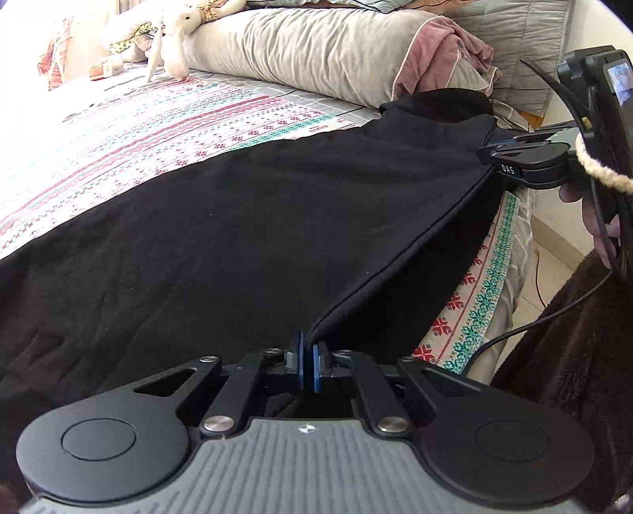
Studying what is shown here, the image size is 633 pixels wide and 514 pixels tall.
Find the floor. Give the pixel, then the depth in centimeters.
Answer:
(550, 274), 88.5 centimeters

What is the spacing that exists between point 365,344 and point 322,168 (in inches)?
7.42

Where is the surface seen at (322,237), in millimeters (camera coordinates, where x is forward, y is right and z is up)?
(213, 11, 24)

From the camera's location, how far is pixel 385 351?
165 mm

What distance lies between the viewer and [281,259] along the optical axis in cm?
19.6

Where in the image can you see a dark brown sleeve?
[574,356]

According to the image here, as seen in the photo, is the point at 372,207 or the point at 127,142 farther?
the point at 127,142

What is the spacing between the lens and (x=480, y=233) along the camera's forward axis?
0.25 meters

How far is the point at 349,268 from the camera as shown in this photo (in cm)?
19.4

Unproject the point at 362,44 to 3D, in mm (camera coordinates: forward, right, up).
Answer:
(369, 88, 367)

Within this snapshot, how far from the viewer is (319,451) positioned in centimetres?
5.3

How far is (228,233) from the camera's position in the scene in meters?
0.21

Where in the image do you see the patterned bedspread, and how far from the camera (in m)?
(166, 123), 0.381 m

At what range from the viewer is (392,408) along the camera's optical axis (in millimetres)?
65

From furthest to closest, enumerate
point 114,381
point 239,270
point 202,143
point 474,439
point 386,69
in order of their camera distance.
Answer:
point 386,69
point 202,143
point 239,270
point 114,381
point 474,439

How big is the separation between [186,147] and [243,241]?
20.6 cm

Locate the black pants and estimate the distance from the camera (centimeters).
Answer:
(245, 222), 22.5 centimeters

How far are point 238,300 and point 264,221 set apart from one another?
0.255 ft

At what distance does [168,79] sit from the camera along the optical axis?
1.971 ft

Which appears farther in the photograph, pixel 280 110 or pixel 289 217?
pixel 280 110

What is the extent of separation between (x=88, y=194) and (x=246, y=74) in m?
0.48
